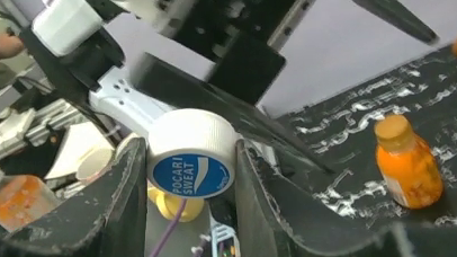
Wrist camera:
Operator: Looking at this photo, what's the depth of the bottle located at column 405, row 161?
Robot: Roughly 52.0 cm
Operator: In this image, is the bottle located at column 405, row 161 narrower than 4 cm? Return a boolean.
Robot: False
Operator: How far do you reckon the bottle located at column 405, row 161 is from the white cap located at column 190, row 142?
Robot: Roughly 46.6 cm
